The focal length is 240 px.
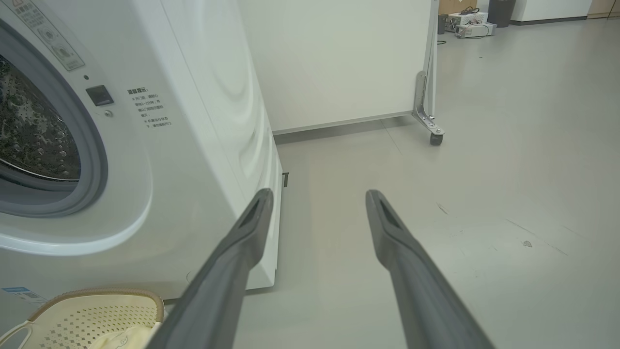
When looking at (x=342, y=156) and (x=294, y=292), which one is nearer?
(x=294, y=292)

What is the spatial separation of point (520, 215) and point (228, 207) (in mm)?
739

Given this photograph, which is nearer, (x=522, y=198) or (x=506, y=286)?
(x=506, y=286)

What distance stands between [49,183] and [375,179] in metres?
0.799

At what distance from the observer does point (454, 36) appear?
2.446 meters

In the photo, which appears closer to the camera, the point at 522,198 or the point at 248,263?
the point at 248,263

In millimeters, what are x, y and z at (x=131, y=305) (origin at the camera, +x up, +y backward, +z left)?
(-251, -440, 340)

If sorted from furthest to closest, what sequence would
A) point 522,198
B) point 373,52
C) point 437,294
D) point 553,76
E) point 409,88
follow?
point 553,76
point 409,88
point 373,52
point 522,198
point 437,294

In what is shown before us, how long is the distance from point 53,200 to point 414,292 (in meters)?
0.533

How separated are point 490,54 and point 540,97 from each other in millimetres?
906

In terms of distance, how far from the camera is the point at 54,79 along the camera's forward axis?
247 mm

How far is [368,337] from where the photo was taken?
44.7 cm

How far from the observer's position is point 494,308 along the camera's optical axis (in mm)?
453

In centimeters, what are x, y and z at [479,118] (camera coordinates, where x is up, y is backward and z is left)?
(25.5, -105.1, -77.4)

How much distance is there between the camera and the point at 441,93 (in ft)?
4.323

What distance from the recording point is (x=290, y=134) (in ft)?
3.817

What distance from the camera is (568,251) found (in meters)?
0.514

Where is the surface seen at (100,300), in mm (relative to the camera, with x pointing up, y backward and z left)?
(-248, -445, 411)

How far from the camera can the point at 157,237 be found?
0.391 metres

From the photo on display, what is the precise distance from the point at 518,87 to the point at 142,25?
67.18 inches

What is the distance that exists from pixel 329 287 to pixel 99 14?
0.577 metres

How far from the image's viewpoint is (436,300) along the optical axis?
60 millimetres

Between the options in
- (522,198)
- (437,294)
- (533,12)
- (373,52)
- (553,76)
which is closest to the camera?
(437,294)
